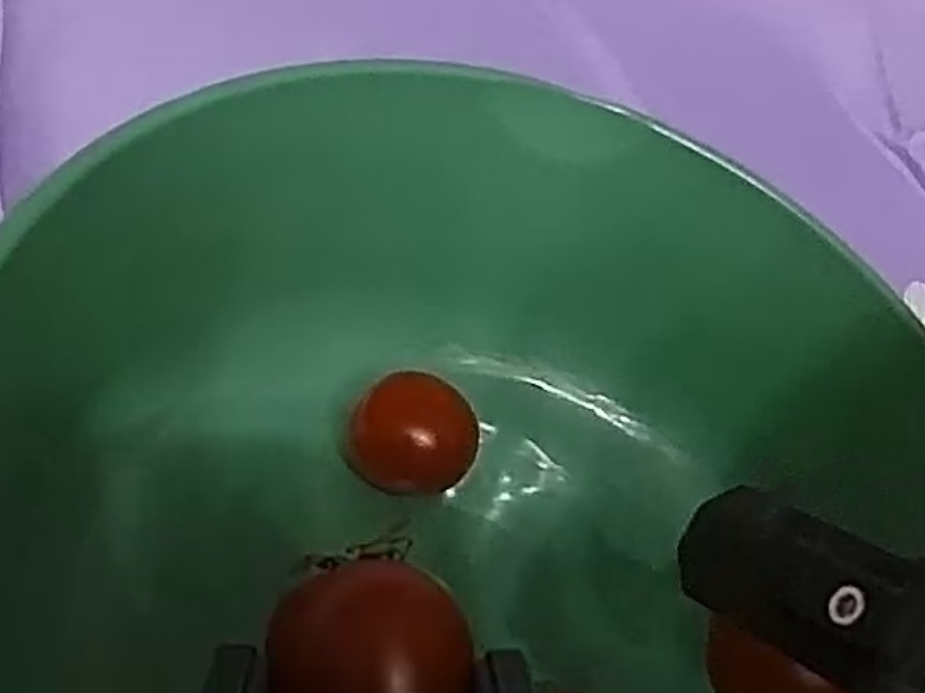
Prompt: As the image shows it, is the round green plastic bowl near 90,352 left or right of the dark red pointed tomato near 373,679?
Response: left

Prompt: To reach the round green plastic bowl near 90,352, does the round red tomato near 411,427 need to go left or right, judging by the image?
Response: left

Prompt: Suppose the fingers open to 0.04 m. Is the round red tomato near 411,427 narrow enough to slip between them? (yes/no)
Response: yes

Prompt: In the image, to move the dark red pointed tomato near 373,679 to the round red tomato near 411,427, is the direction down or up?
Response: up

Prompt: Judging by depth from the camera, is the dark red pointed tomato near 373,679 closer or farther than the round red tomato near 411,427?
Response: closer

